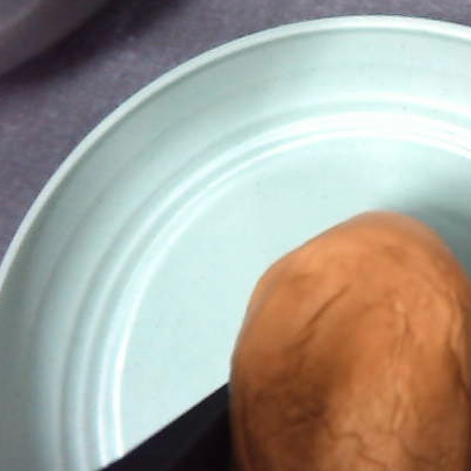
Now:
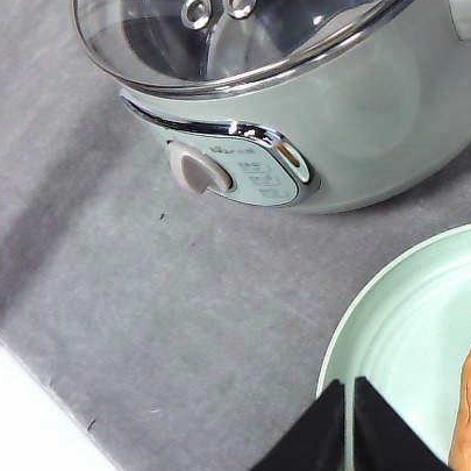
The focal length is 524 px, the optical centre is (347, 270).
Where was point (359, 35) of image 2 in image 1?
out of view
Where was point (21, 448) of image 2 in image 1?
out of view
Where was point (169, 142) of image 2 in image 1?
out of view
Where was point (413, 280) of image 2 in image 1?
[124, 193]
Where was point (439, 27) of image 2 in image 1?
out of view
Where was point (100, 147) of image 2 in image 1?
out of view
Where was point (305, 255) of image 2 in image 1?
out of view
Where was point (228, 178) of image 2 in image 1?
out of view
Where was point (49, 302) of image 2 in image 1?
out of view
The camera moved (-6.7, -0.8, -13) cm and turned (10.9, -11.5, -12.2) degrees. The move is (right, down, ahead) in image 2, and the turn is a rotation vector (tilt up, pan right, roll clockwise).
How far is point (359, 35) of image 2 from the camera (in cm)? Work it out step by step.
Match in image 1: out of view, so can't triangulate
Estimated depth ≈ 21.5 cm
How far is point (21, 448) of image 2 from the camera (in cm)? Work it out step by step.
Match in image 1: out of view, so can't triangulate
Estimated depth ≈ 37.1 cm
